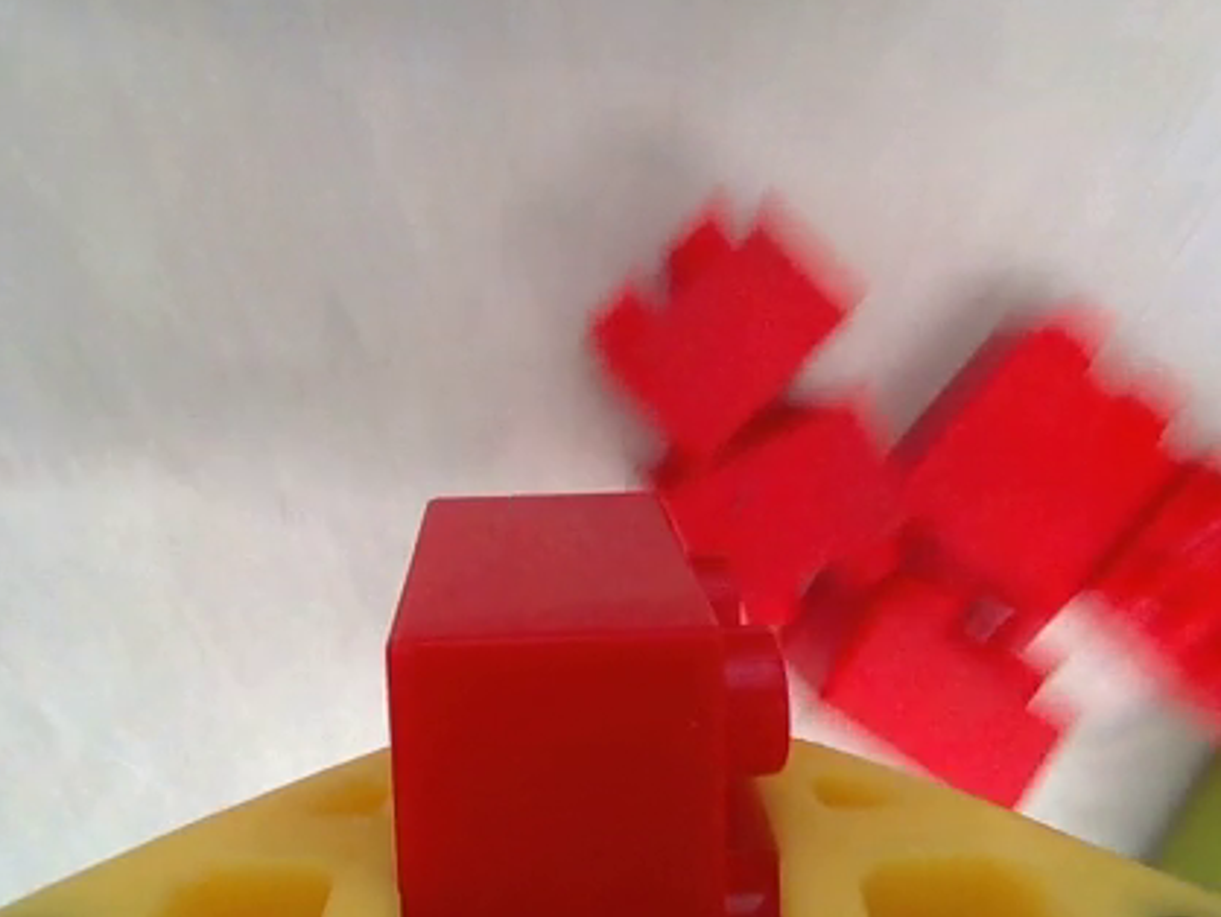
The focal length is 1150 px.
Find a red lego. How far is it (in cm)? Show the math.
Position in the image: (708, 351)
Edge pixels: (637, 405), (805, 243)
Apparent size = √((805 − 637)² + (405 − 243)²) = 233 px
Real size ≈ 3.2 cm
Depth = focal length × real size ÷ apparent size = 1150 × 3.2 ÷ 233 = 15.8 cm
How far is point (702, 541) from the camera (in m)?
0.153
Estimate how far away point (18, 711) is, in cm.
17.7
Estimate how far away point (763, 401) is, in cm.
15.5
